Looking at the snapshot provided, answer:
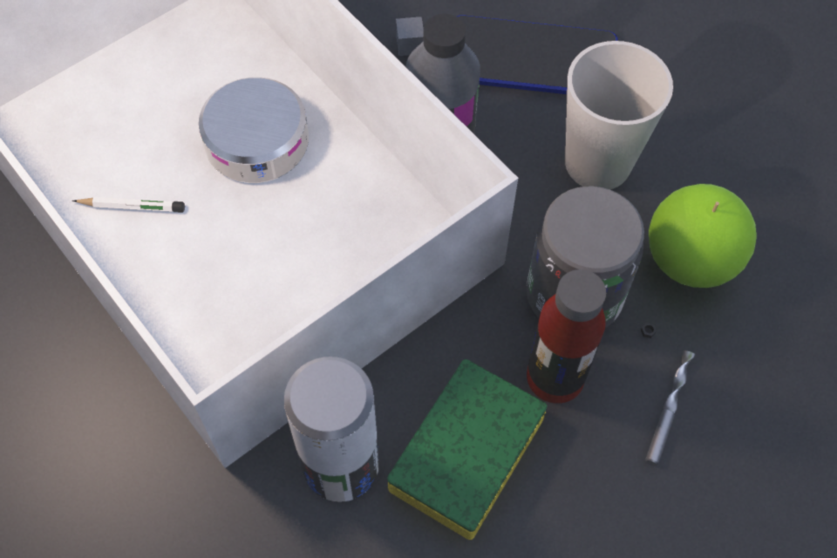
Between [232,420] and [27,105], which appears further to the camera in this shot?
[27,105]

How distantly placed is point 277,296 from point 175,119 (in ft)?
0.62

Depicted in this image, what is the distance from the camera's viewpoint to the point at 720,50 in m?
0.93

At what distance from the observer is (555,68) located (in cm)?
90.5

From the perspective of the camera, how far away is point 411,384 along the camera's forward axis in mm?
777

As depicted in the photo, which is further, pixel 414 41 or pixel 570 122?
pixel 414 41

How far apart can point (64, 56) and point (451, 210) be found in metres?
0.35

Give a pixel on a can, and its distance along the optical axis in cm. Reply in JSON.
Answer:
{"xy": [334, 427], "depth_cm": 62.0}

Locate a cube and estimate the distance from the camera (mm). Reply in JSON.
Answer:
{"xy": [409, 34], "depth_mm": 903}

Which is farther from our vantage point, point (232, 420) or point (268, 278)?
point (268, 278)

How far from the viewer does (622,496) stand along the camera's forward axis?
0.74 m

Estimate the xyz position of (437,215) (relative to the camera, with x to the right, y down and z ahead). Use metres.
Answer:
(0.015, -0.050, 0.842)

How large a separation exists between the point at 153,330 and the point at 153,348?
13.9 cm

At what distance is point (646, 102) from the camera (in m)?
0.82

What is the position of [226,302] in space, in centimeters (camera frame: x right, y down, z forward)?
(-14.5, 1.8, 80.4)

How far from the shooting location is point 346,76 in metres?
0.85

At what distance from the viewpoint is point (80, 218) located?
33.01 inches

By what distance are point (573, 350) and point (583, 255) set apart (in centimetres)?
6.8

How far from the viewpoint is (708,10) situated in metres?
0.95
